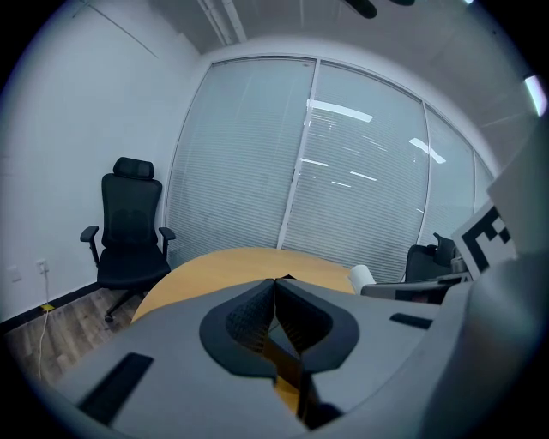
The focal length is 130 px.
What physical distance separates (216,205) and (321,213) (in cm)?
71.6

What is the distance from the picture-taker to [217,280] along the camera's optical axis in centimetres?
36.8

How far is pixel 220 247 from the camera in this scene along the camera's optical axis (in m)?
0.911

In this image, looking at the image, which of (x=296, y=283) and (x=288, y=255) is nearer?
(x=296, y=283)

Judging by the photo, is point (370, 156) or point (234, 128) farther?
point (234, 128)

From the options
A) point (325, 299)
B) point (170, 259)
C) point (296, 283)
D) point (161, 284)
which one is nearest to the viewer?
point (325, 299)

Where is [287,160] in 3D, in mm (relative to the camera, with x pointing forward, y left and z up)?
(780, -89, 365)

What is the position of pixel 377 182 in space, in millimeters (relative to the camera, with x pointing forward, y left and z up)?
(707, -681, 237)

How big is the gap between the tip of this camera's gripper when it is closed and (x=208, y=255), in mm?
485

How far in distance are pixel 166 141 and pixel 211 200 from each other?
0.731 meters

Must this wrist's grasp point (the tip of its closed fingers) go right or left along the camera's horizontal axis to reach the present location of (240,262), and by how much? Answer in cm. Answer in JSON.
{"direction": "left", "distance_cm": 14.8}

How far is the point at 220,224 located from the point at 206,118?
0.873 meters

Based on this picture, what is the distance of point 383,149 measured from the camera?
67.4 centimetres

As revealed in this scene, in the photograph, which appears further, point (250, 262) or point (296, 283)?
point (250, 262)

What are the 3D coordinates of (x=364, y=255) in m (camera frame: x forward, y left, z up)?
(0.760, -0.623, -0.260)

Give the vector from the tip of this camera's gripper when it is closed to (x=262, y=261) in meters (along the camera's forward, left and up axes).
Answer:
(0.471, 0.059, -0.151)

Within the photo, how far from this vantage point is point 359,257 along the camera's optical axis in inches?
30.17

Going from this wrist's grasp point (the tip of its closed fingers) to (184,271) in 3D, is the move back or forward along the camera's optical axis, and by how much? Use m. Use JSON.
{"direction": "forward", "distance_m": 0.244}

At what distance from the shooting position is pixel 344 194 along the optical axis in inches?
29.46

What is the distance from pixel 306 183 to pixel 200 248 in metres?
0.929

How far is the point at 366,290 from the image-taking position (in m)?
0.122

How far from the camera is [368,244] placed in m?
0.751

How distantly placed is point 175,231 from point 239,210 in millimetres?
662

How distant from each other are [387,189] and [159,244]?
189.0 centimetres

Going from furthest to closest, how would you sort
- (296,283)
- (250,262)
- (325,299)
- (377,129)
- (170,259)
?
(170,259)
(377,129)
(250,262)
(296,283)
(325,299)

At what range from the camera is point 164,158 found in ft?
2.856

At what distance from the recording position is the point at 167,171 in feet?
2.964
